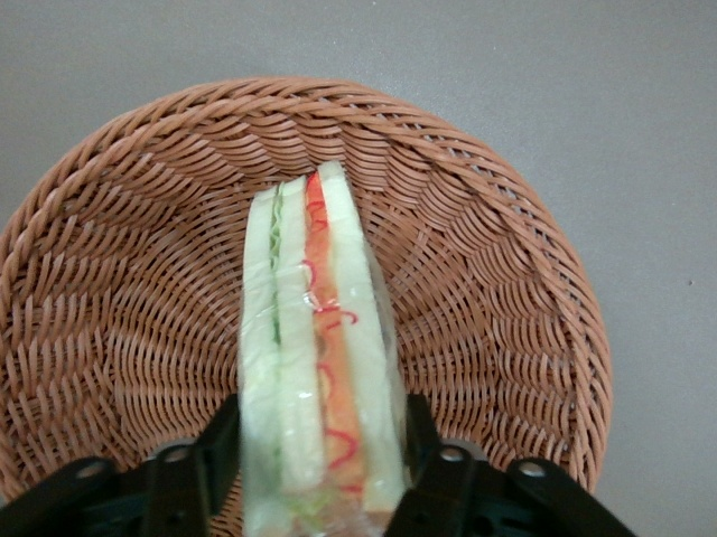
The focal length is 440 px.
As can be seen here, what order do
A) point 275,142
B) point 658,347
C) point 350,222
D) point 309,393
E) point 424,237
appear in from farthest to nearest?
point 658,347 → point 424,237 → point 275,142 → point 350,222 → point 309,393

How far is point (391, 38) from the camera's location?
22.2cm

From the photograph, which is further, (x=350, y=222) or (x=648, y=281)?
(x=648, y=281)

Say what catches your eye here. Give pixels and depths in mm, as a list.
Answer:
- sandwich (318, 369): 136 mm

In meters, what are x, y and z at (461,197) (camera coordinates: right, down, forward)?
(0.044, -0.034, 0.191)

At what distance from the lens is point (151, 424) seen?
0.246m

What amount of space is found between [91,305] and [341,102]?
17.0 cm

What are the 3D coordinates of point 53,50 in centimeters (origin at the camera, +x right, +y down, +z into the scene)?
(-16.2, -11.8, 22.8)

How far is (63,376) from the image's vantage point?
227 mm

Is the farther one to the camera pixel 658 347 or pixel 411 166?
pixel 658 347

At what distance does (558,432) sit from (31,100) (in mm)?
318

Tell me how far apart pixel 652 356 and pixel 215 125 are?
10.24 inches

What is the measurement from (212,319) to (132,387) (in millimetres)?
63

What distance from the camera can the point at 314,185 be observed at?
7.69 inches

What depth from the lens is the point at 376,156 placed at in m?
0.195

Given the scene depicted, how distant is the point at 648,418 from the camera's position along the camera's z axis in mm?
252

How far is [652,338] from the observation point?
0.800ft

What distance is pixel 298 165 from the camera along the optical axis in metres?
0.214
